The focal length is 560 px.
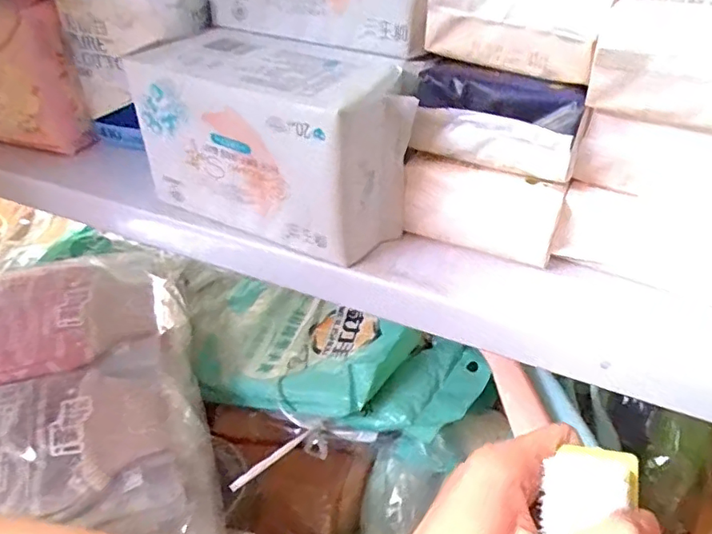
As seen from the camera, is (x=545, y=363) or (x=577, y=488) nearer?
(x=577, y=488)

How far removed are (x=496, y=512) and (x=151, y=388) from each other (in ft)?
0.955

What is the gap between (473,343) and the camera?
31.0 cm

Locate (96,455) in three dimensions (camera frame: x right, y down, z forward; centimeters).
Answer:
(-18.0, 13.0, 39.1)

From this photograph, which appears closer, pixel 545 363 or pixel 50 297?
pixel 545 363

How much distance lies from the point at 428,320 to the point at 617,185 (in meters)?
0.125

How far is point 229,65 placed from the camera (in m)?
0.312

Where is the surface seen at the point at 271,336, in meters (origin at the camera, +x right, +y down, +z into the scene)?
(-0.078, 0.065, 0.520)

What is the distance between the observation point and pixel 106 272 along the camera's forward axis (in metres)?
0.518

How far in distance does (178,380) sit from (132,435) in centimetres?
7.4

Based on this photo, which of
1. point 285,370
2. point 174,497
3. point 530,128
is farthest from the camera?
point 285,370

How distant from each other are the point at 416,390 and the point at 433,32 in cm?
25.5

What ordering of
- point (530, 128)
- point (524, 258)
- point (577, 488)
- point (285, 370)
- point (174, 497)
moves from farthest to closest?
point (285, 370), point (174, 497), point (524, 258), point (530, 128), point (577, 488)

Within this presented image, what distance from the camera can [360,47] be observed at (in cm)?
32.7

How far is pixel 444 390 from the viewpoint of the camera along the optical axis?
17.02 inches

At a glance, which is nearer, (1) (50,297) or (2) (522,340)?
(2) (522,340)

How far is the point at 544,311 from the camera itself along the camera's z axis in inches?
11.74

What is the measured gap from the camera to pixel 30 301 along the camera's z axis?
49.0cm

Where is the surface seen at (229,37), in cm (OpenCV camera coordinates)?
(-7.9, -14.3, 35.3)

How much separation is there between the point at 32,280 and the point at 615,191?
0.480 meters

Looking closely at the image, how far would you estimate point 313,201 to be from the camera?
304mm

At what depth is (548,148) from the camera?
0.288 metres

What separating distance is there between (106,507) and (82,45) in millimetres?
306
